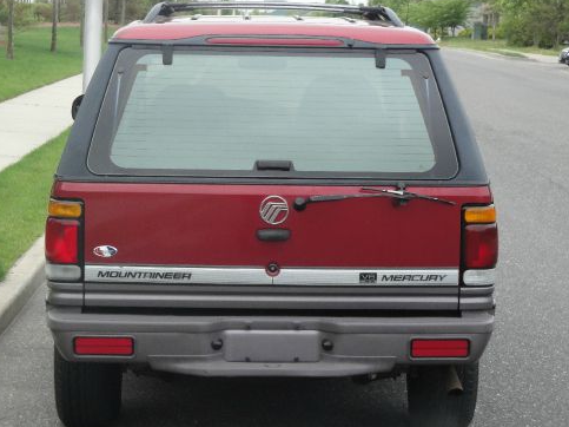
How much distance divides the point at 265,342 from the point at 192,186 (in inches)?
24.6

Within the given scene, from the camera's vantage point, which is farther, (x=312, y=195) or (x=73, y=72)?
(x=73, y=72)

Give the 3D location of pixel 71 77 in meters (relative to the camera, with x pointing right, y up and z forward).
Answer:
(-5.25, 3.35, 27.66)

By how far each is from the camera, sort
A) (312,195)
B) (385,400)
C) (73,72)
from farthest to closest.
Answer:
(73,72), (385,400), (312,195)

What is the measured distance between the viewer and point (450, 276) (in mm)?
4156

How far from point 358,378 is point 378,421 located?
2.00 ft

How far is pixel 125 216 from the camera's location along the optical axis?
13.4 feet

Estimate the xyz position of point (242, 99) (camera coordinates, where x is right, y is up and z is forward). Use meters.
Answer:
(-0.16, 0.43, 4.27)

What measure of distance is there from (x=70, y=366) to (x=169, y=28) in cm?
141

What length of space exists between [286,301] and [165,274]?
454 mm

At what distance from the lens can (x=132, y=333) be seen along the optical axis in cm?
410

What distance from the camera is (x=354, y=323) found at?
4.11 m

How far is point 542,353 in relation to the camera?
618cm

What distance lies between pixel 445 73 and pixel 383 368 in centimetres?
115

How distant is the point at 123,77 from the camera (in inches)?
168

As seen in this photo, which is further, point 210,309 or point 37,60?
point 37,60

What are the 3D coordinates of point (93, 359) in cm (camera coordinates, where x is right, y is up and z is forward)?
(-70, -53, 414)

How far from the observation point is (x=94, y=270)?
412 centimetres

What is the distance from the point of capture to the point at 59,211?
4100 millimetres

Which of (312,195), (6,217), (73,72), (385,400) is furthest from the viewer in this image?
(73,72)

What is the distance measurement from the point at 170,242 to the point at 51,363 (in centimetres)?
200

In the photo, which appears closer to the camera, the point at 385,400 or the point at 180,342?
the point at 180,342

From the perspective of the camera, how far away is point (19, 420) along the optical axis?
16.3 ft
